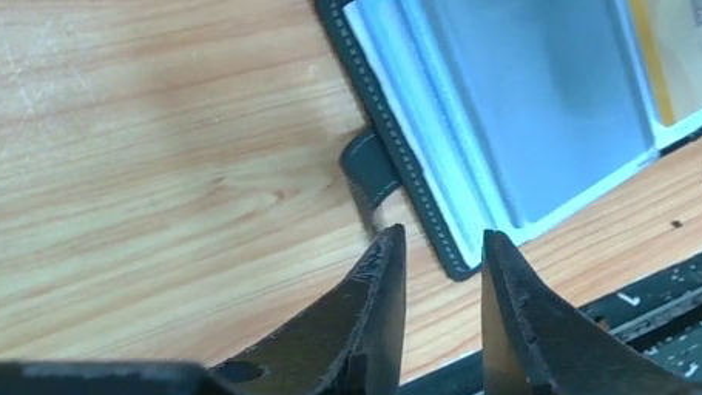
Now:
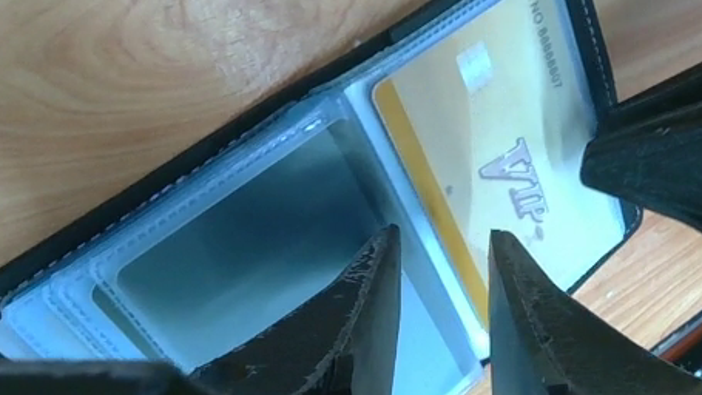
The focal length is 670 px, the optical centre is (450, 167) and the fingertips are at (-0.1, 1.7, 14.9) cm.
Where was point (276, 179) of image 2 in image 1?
out of view
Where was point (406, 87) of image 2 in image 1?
out of view
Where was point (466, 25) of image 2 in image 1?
out of view
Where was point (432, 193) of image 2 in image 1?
out of view
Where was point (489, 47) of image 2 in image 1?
out of view
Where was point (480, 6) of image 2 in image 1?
out of view
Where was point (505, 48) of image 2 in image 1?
out of view
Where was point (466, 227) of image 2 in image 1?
[654, 21]
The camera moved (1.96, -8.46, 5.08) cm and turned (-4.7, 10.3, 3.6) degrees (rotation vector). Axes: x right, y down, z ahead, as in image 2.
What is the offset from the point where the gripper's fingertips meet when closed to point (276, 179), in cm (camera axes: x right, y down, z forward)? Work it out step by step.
Same point in image 1: out of view, so can't triangulate
Depth by eye ≈ 13.5 cm
Right of the camera = (x - centre x) × depth / focal length = (276 - 450) × 13.5 / 670 = -3.5 cm
Down from the camera = (y - centre y) × depth / focal length = (179 - 167) × 13.5 / 670 = 0.2 cm
Offset = (right, down, depth) - fingertips = (-3.5, 0.2, 13.5) - (-0.1, 1.7, 14.9) = (-3.4, -1.5, -1.4) cm
Between the fingers? no
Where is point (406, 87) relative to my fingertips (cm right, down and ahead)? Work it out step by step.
Same point in image 1: out of view, so can't triangulate
Depth by eye ≈ 14.6 cm
Right of the camera = (x - centre x) × depth / focal length = (406 - 450) × 14.6 / 670 = -1.0 cm
Down from the camera = (y - centre y) × depth / focal length = (87 - 167) × 14.6 / 670 = -1.7 cm
Offset = (right, down, depth) - fingertips = (-1.0, -1.7, 14.6) - (-0.1, 1.7, 14.9) = (-0.9, -3.4, -0.3) cm
Between the fingers? no
